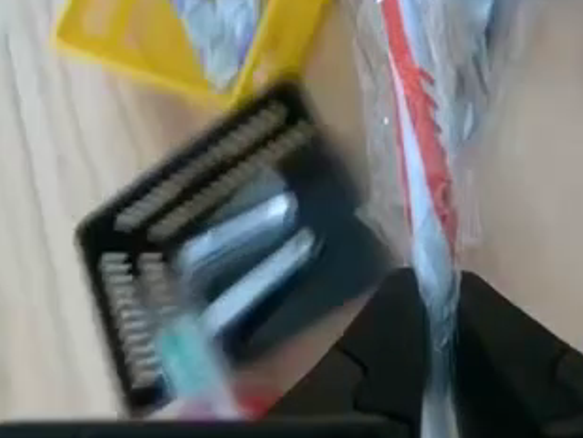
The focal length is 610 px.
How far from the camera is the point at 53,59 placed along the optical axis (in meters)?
0.47

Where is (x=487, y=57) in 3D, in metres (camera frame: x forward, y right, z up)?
(0.291, 0.098, 0.080)

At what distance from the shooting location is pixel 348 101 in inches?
13.04

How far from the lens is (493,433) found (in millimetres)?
71

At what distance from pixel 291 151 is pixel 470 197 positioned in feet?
0.33

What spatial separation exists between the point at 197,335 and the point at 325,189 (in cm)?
10.8

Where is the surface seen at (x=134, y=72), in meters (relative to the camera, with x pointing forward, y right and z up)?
(0.367, -0.089, 0.085)

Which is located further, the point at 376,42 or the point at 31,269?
the point at 31,269

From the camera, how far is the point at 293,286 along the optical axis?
0.33 m

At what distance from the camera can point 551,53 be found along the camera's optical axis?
0.901 ft

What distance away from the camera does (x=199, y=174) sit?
13.01 inches

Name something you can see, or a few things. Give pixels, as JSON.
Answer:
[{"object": "wrapped red toothbrush", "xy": [402, 78]}]

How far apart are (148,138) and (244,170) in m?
0.10

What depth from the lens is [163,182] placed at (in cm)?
32.9

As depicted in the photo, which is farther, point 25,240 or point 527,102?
point 25,240

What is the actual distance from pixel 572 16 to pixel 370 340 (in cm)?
25.6

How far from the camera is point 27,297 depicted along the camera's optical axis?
17.42 inches
